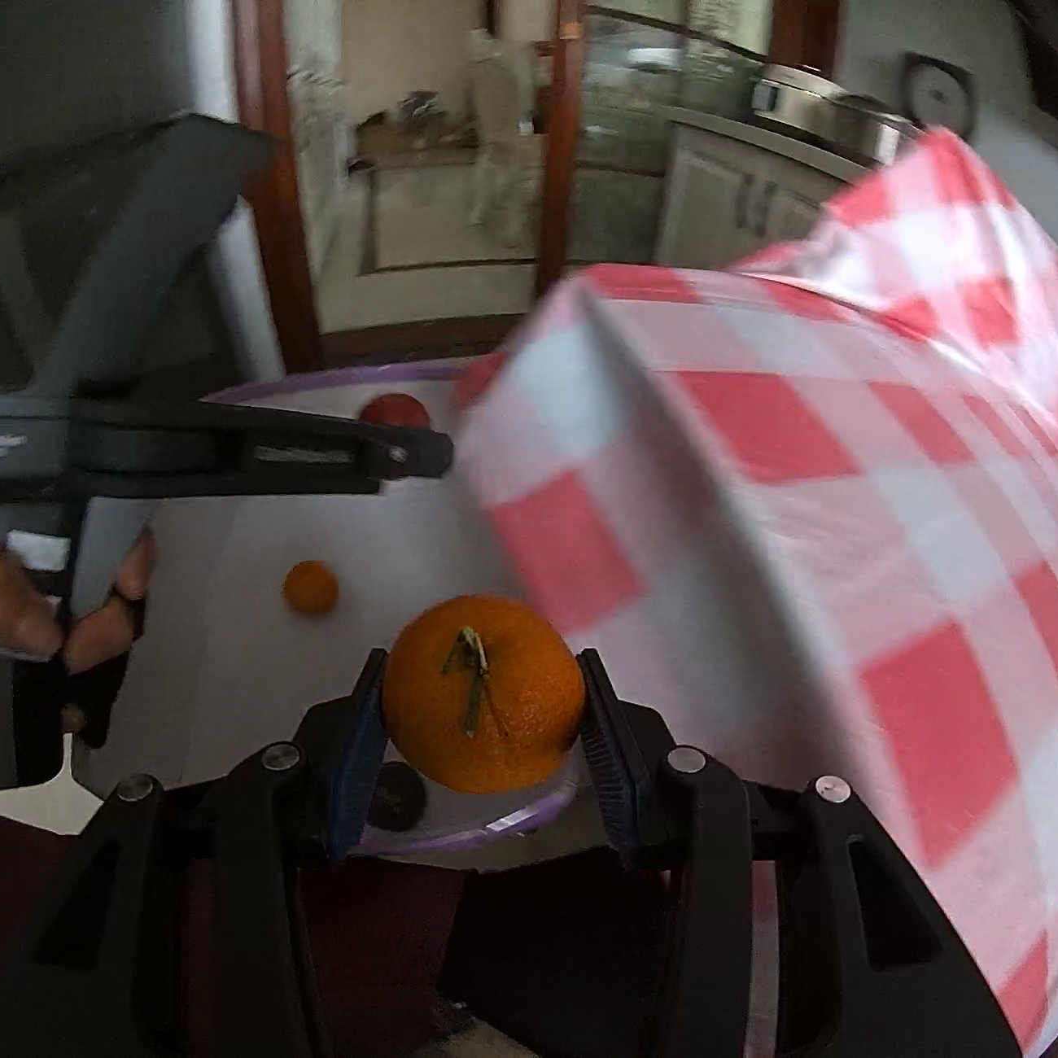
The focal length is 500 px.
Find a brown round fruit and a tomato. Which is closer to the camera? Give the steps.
Brown round fruit: at (312, 585), depth ≈ 33.6 cm
Tomato: at (393, 409), depth ≈ 20.7 cm
Comparison: 20.7 < 33.6
Closer: tomato
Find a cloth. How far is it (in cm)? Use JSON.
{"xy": [800, 490], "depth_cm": 12.8}
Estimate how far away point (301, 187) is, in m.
1.018
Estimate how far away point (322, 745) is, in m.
0.081
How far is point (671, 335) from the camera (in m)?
0.178
